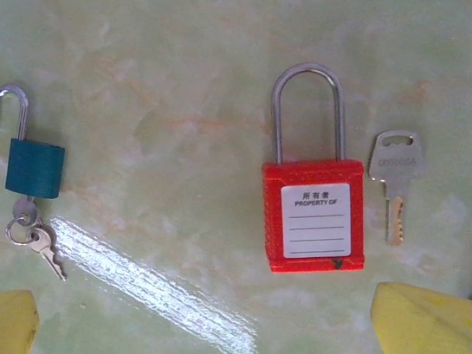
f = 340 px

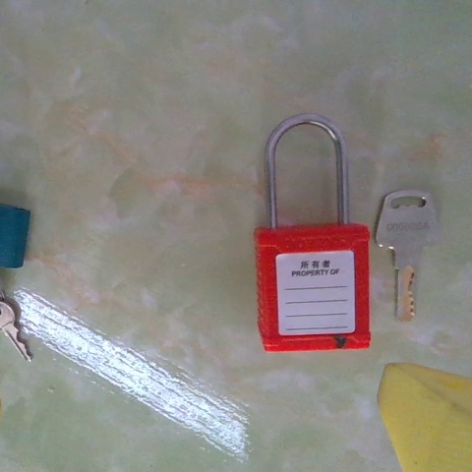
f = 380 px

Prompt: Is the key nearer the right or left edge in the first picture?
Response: right

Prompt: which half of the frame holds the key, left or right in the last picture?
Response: right

